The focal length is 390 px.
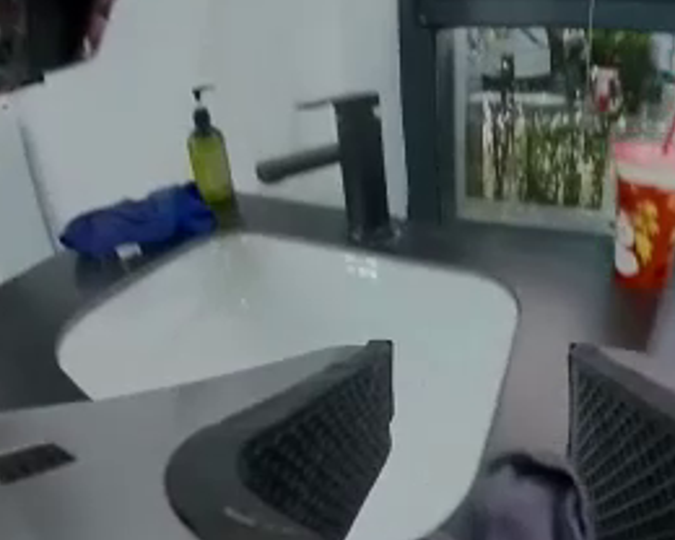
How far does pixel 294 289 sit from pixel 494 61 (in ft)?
2.51

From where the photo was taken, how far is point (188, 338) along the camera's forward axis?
451 millimetres

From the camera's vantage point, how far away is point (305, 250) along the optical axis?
1.722 feet

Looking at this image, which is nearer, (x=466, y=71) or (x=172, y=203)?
(x=172, y=203)

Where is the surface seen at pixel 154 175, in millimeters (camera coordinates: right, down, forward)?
(-486, -222, 1036)

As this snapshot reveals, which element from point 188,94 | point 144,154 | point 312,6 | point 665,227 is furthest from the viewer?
point 144,154

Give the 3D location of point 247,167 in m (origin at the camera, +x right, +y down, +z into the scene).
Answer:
(-0.189, -0.201, 0.815)

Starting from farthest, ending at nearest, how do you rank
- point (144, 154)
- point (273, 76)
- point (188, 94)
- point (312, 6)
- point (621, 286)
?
point (144, 154) → point (188, 94) → point (273, 76) → point (312, 6) → point (621, 286)

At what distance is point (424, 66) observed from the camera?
0.77 meters

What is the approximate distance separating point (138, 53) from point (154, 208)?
0.55m

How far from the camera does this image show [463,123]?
38.40 inches

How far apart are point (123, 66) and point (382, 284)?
2.993 ft

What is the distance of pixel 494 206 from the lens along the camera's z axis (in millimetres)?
1064

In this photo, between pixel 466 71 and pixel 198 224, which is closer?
pixel 198 224

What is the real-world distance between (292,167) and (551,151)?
0.78 meters

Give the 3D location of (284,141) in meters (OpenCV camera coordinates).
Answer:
(-0.106, -0.231, 0.727)

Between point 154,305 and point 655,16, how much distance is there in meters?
0.90

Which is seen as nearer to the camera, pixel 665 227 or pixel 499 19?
pixel 665 227

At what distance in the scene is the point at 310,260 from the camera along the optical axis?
0.52m

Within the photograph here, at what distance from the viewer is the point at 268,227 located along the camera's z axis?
586 millimetres

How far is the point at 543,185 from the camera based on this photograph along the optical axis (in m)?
0.95

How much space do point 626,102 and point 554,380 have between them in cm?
81.7

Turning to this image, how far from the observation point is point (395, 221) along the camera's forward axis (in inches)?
20.95
